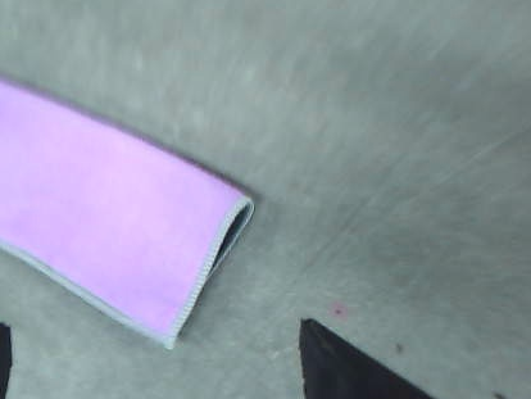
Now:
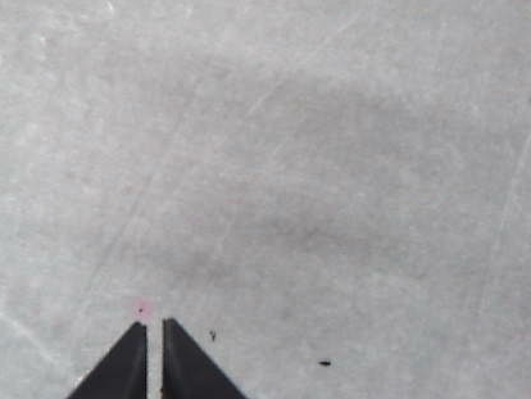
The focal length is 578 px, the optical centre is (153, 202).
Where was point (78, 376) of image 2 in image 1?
[273, 352]
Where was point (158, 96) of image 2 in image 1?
[386, 130]
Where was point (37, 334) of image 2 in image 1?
[245, 309]
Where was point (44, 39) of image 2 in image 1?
[292, 63]
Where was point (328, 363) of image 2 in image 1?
out of view
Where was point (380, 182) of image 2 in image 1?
out of view
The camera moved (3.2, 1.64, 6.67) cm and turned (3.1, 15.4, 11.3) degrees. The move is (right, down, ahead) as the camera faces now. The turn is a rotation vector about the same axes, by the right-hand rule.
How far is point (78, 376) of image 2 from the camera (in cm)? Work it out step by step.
Match in image 1: (273, 352)
Lens distortion: small
Corrected for the turn = (273, 352) rotated by (-3.1, -15.4, -11.3) degrees = (147, 370)
Parallax in x = 147 - 78 = 69 px
Pixels from centre = 147 - 153 = -6 px
Depth = (focal length × move right - pixels from centre × move ahead) / parallax = (578 × 3.2 - (-6) × 6.67) / 69 = (1849.6 - (-40.02)) / 69 = 1889.62 / 69 = 27.4 cm
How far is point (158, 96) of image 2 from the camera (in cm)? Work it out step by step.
Match in image 1: (386, 130)
Lens distortion: small
Corrected for the turn = (386, 130) rotated by (-3.1, -15.4, -11.3) degrees = (205, 139)
Parallax in x = 205 - 158 = 47 px
Pixels from centre = 205 - 153 = 52 px
Depth = (focal length × move right - pixels from centre × move ahead) / parallax = (578 × 3.2 - 52 × 6.67) / 47 = (1849.6 - 346.84) / 47 = 1502.76 / 47 = 32.0 cm
